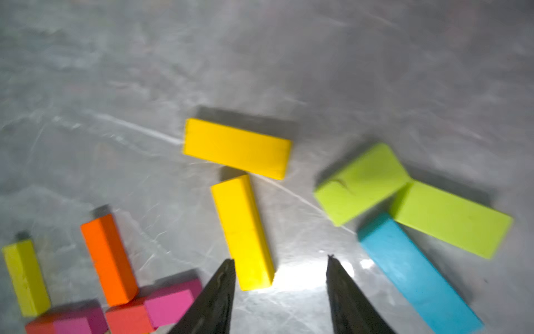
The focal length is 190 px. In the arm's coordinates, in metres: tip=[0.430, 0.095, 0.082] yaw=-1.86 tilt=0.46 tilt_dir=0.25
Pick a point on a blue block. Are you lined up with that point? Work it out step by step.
Blue block: at (432, 297)
Where the gripper would land: (293, 220)
Offset right in the image ≈ 0.100 m
Offset up in the image ≈ -0.039 m
Image right, in the arm's axes = (cos(yaw), sin(yaw)) = (cos(-1.86), sin(-1.86)) = (-0.285, -0.958)
Image up, in the arm's axes = (-sin(yaw), cos(yaw)) = (0.958, -0.285)
Move = offset right × image right + offset up × image up = 0.100 × (-0.285, -0.958) + (-0.039) × (0.958, -0.285) = (-0.066, -0.085) m
Target = tip + move = (0.430, 0.095) + (-0.066, -0.085) = (0.364, 0.010) m
Length of the move = √((-0.066)² + (-0.085)²) = 0.108 m
Lined up (within 0.02 m)? 0.108 ≥ 0.02, so no
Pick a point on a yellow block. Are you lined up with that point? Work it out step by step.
Yellow block: at (253, 152)
Where the gripper would land: (293, 220)
Offset right in the image ≈ -0.032 m
Offset up in the image ≈ 0.055 m
Image right, in the arm's axes = (cos(yaw), sin(yaw)) = (cos(-1.86), sin(-1.86)) = (-0.285, -0.958)
Image up, in the arm's axes = (-sin(yaw), cos(yaw)) = (0.958, -0.285)
Move = offset right × image right + offset up × image up = -0.032 × (-0.285, -0.958) + 0.055 × (0.958, -0.285) = (0.062, 0.015) m
Target = tip + move = (0.430, 0.095) + (0.062, 0.015) = (0.492, 0.110) m
Length of the move = √(0.062² + 0.015²) = 0.064 m
Lined up (within 0.02 m)? 0.064 ≥ 0.02, so no
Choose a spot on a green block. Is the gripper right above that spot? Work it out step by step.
Green block: at (373, 176)
Where the gripper would land: (293, 220)
Offset right in the image ≈ 0.058 m
Offset up in the image ≈ 0.040 m
Image right, in the arm's axes = (cos(yaw), sin(yaw)) = (cos(-1.86), sin(-1.86)) = (-0.285, -0.958)
Image up, in the arm's axes = (-sin(yaw), cos(yaw)) = (0.958, -0.285)
Move = offset right × image right + offset up × image up = 0.058 × (-0.285, -0.958) + 0.040 × (0.958, -0.285) = (0.022, -0.067) m
Target = tip + move = (0.430, 0.095) + (0.022, -0.067) = (0.452, 0.028) m
Length of the move = √(0.022² + (-0.067)²) = 0.071 m
Lined up (within 0.02 m)? 0.071 ≥ 0.02, so no
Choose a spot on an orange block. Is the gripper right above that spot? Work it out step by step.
Orange block: at (99, 231)
Where the gripper would land: (293, 220)
Offset right in the image ≈ -0.204 m
Offset up in the image ≈ -0.025 m
Image right, in the arm's axes = (cos(yaw), sin(yaw)) = (cos(-1.86), sin(-1.86)) = (-0.285, -0.958)
Image up, in the arm's axes = (-sin(yaw), cos(yaw)) = (0.958, -0.285)
Move = offset right × image right + offset up × image up = -0.204 × (-0.285, -0.958) + (-0.025) × (0.958, -0.285) = (0.034, 0.203) m
Target = tip + move = (0.430, 0.095) + (0.034, 0.203) = (0.464, 0.298) m
Length of the move = √(0.034² + 0.203²) = 0.206 m
Lined up (within 0.02 m)? 0.206 ≥ 0.02, so no
